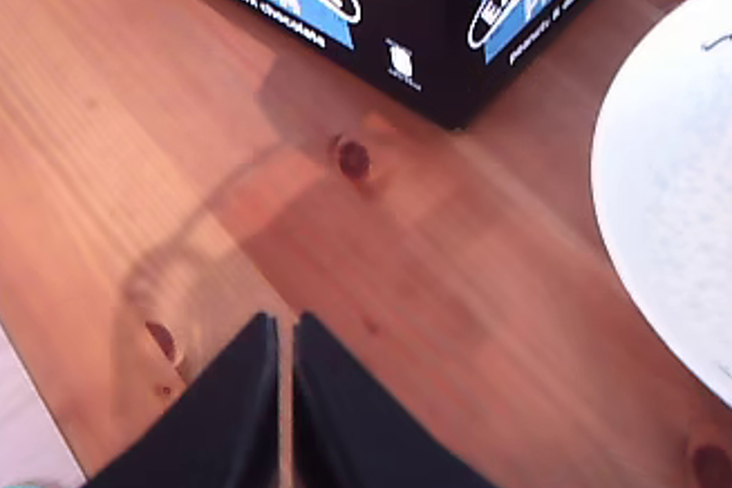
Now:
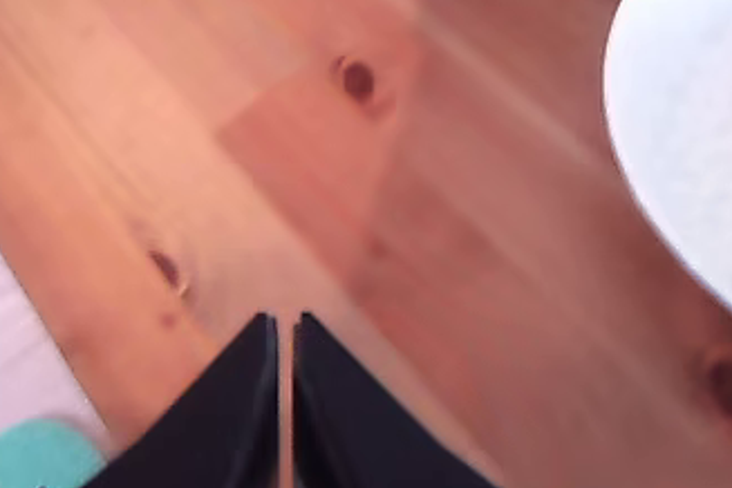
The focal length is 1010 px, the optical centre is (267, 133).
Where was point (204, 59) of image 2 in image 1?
[205, 134]
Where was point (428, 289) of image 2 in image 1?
[420, 368]
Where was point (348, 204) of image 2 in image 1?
[342, 281]
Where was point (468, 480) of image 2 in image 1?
on the gripper
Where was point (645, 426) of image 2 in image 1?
out of view
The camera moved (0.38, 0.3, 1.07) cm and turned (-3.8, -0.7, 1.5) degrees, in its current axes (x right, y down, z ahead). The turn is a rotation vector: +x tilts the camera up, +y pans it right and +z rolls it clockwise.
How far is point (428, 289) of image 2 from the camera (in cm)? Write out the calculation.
In image 1: (420, 368)
Lens distortion: small
Without the rotation = (420, 368) rotated by (3.8, 0.7, -1.5) degrees = (436, 295)
Parallax in x = 436 - 428 = 8 px, too small to triangulate
Estimated depth ≈ 32.5 cm
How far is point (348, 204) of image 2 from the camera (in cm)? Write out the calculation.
In image 1: (342, 281)
Lens distortion: small
Without the rotation = (342, 281) rotated by (3.8, 0.7, -1.5) degrees = (357, 211)
Parallax in x = 357 - 348 = 9 px, too small to triangulate
Estimated depth ≈ 34.9 cm
